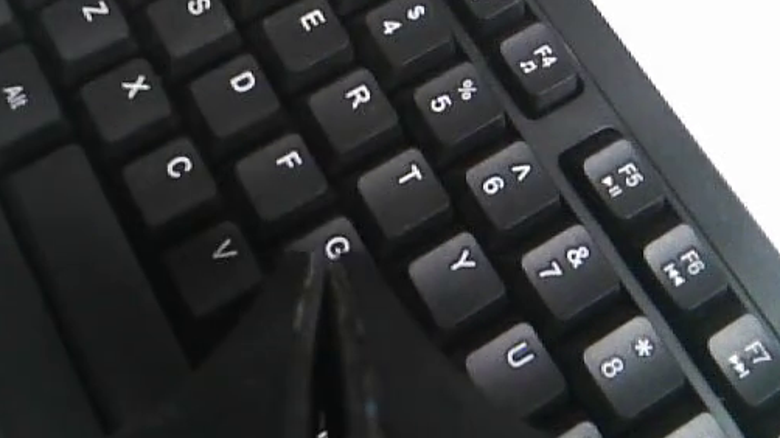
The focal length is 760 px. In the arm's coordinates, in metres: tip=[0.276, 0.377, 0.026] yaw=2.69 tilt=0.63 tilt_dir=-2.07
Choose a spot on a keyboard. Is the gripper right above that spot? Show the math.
Keyboard: pixel (185, 36)
Spot straight below the gripper: (317, 347)
Offset right in the image ≈ -0.027 m
Offset up in the image ≈ 0.060 m
Image right, in the arm's axes = (cos(yaw), sin(yaw)) = (cos(2.69), sin(2.69)) = (-0.900, 0.436)
Image up, in the arm's axes = (-sin(yaw), cos(yaw)) = (-0.436, -0.900)
Move = offset right × image right + offset up × image up = -0.027 × (-0.900, 0.436) + 0.060 × (-0.436, -0.900) = (-0.002, -0.066) m
Target = tip + move = (0.276, 0.377) + (-0.002, -0.066) = (0.274, 0.311) m
Length of the move = √((-0.002)² + (-0.066)²) = 0.066 m
Lined up (within 0.02 m)? 0.066 ≥ 0.02, so no
